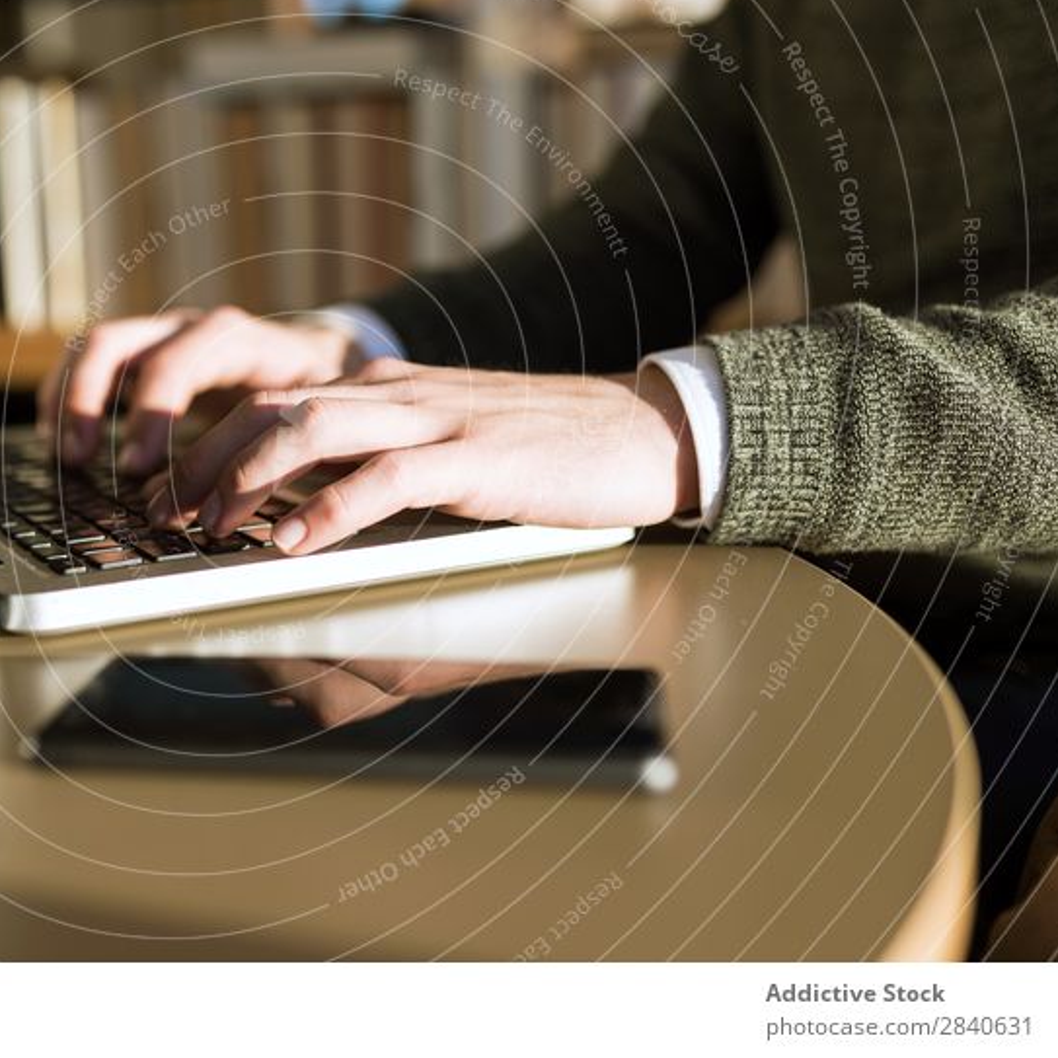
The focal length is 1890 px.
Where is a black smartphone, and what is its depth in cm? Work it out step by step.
Pixel: (363, 721)
Edge pixels: (30, 733), (661, 727)
Size in the image = sqrt((661 - 30)^2 + (733 - 727)^2) = 631 px
Real size: about 15.4 cm
Distance = focal length * real size / size in the image = 1890 * 15.4 / 631 = 46.1 cm
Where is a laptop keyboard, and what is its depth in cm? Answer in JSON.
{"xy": [76, 511], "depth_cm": 59.2}
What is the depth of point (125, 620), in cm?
51.5
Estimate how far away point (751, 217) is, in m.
0.868
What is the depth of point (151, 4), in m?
1.365
